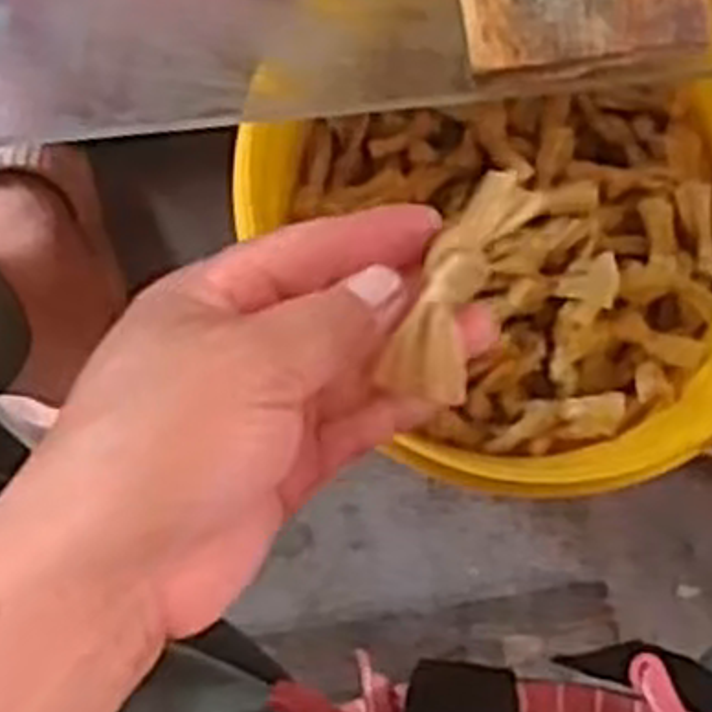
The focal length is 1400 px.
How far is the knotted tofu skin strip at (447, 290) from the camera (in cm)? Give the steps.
Endpoints: (514, 170), (412, 406)
Physical size: about 7.4 cm
Size in the image = sqrt((514 - 412)^2 + (406 - 170)^2) = 257 px
Depth = focal length * physical size / size in the image = 1400 * 7.4 / 257 = 40.3 cm
